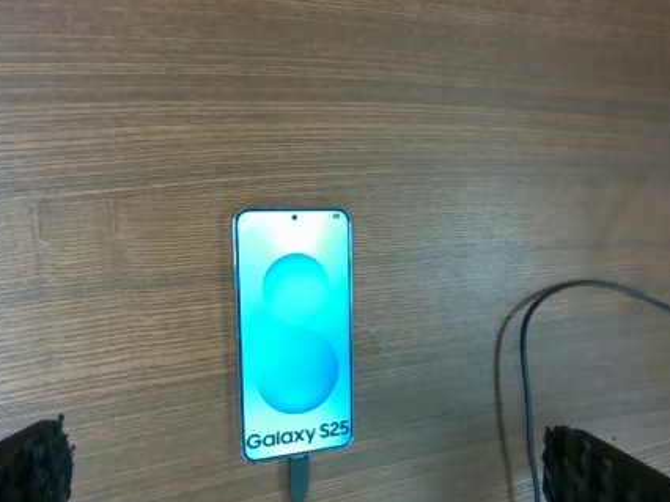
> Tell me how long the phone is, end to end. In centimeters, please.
14.4
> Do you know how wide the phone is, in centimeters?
6.8
